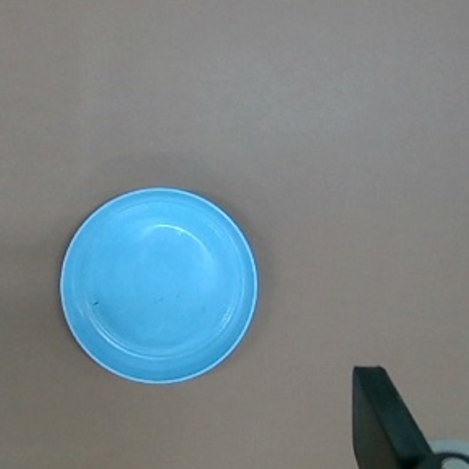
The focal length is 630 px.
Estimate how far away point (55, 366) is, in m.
0.65
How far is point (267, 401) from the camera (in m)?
0.66
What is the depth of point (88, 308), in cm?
64.4
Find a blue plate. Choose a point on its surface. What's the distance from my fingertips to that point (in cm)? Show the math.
Where the fingertips would meet: at (167, 379), depth: about 16.4 cm
Blue plate: at (159, 287), depth: about 65.0 cm
Forward = object depth - fingertip depth = 65.0 - 16.4 = 48.6 cm
Right of the fingertips: about -4.1 cm
Down from the fingertips: about 8.1 cm
Total distance = sqrt(forward^2 + right^2 + down^2) = sqrt(48.6^2 + (-4.1)^2 + 8.1^2) = 49.4 cm
